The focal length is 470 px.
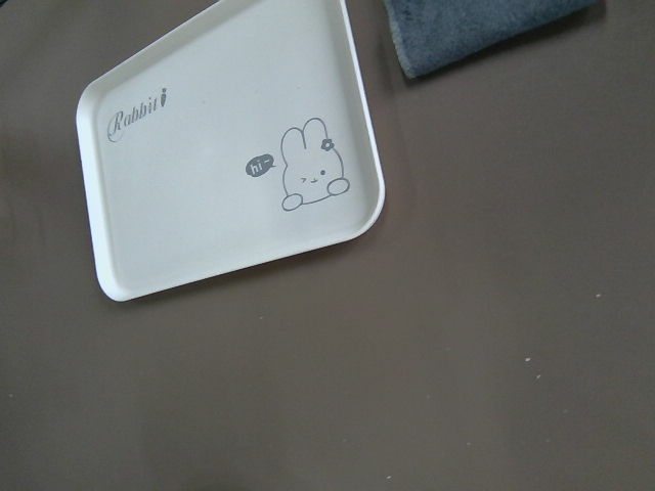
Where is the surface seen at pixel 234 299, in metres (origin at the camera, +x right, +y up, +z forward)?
(-0.079, -0.046, 0.398)

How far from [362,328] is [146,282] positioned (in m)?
0.223

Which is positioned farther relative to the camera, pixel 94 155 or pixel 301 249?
pixel 94 155

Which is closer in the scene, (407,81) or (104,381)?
(407,81)

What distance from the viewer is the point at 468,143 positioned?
12.06 inches

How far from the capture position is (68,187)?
20.02 inches

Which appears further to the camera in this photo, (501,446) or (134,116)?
(134,116)

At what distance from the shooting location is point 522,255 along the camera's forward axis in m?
0.290

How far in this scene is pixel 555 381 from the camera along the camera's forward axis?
0.281 metres

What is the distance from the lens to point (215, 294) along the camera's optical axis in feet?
1.339

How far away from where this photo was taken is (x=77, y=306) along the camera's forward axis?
1.636 feet

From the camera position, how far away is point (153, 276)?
443 mm

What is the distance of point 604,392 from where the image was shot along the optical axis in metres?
0.269

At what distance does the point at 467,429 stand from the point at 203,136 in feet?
1.022

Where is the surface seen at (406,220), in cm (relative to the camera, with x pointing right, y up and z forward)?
(5.4, 1.6, 32.6)

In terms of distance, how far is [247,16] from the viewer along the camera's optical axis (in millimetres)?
391

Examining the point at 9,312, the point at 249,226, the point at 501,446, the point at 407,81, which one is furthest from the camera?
the point at 9,312

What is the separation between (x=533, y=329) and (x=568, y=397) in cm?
4.3

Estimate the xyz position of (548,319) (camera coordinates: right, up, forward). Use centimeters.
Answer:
(13.1, -4.5, 28.3)

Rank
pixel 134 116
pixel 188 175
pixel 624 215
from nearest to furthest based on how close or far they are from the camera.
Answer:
pixel 624 215
pixel 188 175
pixel 134 116

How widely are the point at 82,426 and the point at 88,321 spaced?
0.360 ft

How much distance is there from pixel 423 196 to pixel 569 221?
9.0 cm

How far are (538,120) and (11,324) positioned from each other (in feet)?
1.956
